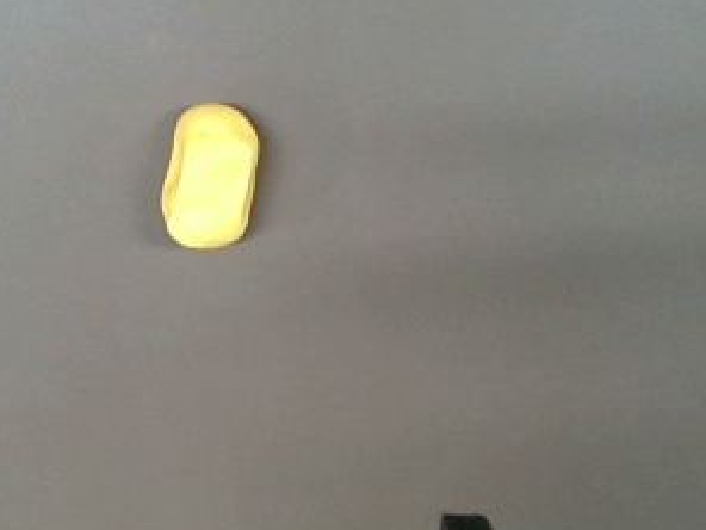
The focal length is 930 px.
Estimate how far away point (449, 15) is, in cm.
60.0
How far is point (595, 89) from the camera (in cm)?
60.6
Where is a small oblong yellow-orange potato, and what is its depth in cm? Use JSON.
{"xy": [211, 175], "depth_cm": 58.2}
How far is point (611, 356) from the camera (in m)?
0.643
